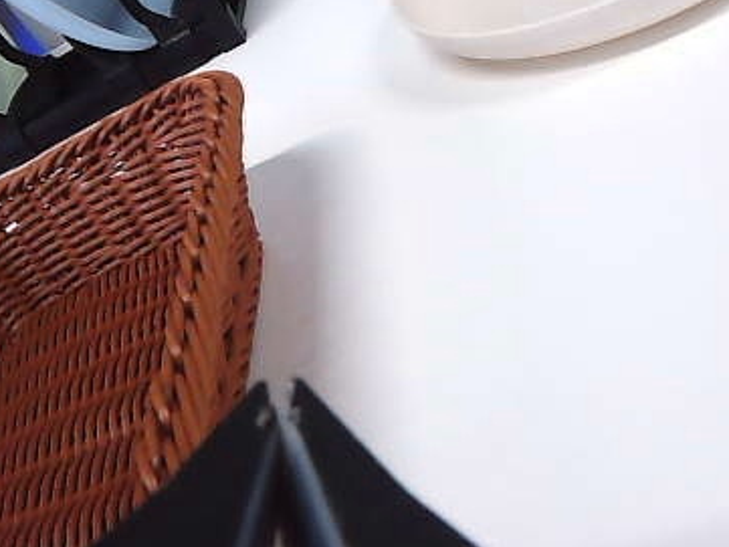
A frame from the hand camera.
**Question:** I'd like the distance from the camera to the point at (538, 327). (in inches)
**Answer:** Approximately 10.6 in.

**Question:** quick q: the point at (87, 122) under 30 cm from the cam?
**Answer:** No.

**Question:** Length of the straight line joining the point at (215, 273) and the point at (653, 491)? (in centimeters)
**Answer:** Approximately 13.1 cm.

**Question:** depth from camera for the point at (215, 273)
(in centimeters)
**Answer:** Approximately 27.0 cm.

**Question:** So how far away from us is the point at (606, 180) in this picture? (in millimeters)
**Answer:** Approximately 300 mm.

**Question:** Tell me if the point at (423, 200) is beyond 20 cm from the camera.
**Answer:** Yes.

